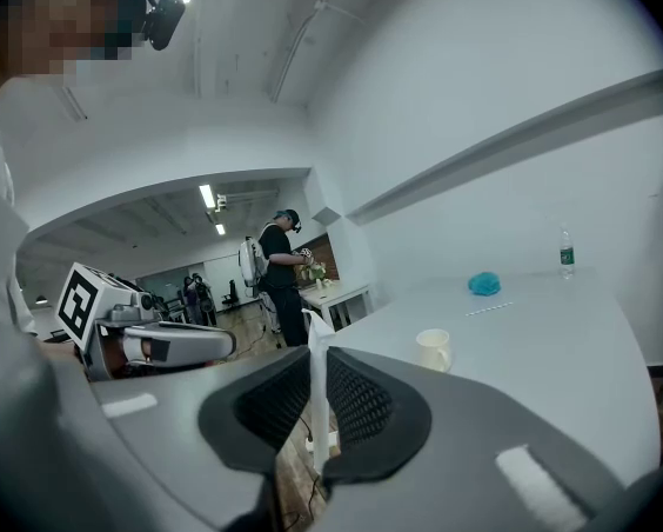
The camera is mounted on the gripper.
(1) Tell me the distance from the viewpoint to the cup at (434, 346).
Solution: The cup at (434, 346) sits about 0.36 m away.
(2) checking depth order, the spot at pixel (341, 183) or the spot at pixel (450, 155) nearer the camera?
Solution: The spot at pixel (450, 155), I think.
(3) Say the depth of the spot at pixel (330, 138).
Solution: Approximately 1.65 m.
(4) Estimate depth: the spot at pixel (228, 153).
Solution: Somewhere near 1.37 m.
